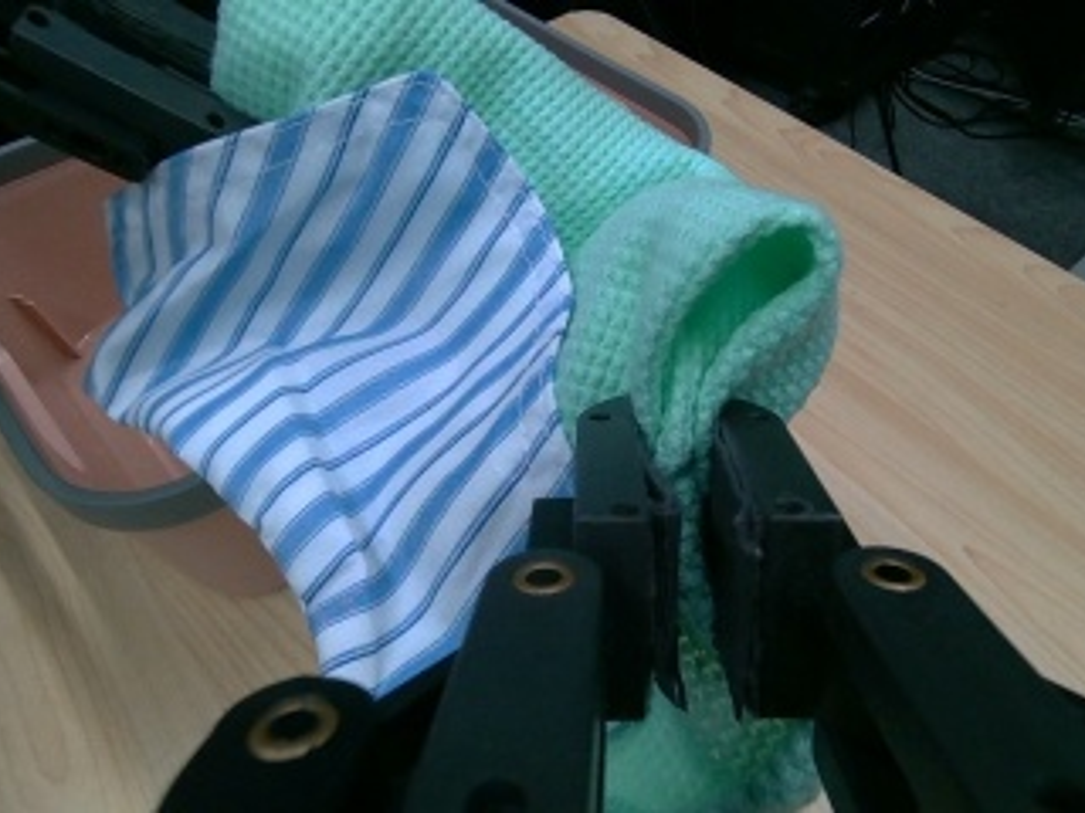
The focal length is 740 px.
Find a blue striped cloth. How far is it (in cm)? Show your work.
Position in the image: (327, 350)
Opposite edges: (211, 483), (541, 206)
Size in pixels = √((541 − 211)² + (483 − 206)²) = 431 px
Actual size ≈ 7.3 cm
Distance from the camera = focal length × actual size ÷ size in pixels = 740 × 7.3 ÷ 431 = 12.5 cm
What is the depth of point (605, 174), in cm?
12.8
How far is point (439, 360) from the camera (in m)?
0.126
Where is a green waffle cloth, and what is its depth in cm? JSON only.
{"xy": [703, 255], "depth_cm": 9.6}
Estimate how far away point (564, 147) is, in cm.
12.8
